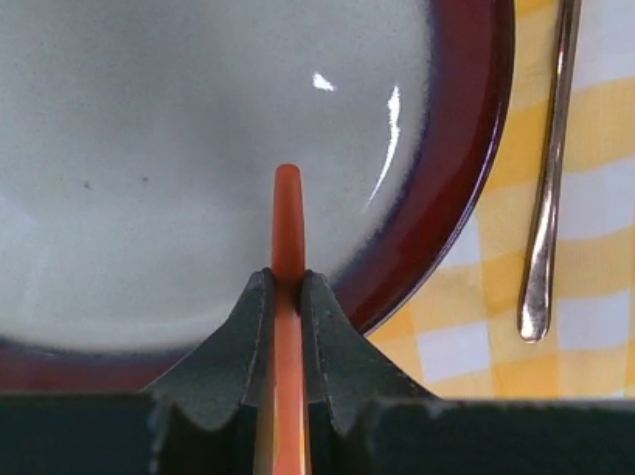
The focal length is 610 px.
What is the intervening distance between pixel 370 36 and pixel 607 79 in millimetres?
69

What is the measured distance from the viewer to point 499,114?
0.15 m

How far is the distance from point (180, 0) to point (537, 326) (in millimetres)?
161

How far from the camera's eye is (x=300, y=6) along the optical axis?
5.47 inches

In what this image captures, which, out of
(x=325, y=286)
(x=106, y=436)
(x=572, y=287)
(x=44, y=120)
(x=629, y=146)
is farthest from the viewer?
(x=572, y=287)

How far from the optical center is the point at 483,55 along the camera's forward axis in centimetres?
14.0

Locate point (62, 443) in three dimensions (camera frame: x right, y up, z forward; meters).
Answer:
(-0.013, -0.011, 0.032)

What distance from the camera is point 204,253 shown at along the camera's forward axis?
179 mm

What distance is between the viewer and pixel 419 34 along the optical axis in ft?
0.48

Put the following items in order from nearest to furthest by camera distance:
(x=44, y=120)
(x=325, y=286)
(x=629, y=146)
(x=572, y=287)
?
(x=325, y=286) → (x=44, y=120) → (x=629, y=146) → (x=572, y=287)

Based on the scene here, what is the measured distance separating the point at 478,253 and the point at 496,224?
0.039 ft

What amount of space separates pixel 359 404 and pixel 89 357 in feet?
0.48

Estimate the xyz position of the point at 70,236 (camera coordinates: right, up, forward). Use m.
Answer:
(-0.070, 0.000, 0.170)

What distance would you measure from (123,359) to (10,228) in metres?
0.06

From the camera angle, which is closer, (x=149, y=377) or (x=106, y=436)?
(x=106, y=436)

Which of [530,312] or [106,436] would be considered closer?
[106,436]

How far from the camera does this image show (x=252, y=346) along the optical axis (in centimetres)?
9.5

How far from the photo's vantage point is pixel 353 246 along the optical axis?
18.0 cm

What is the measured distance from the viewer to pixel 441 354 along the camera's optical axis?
22.2 cm

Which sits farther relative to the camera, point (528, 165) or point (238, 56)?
point (528, 165)

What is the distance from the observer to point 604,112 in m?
0.17

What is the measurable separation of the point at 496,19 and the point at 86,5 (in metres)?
0.09

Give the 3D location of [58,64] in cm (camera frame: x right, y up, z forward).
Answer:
(-6.2, 4.1, 14.2)
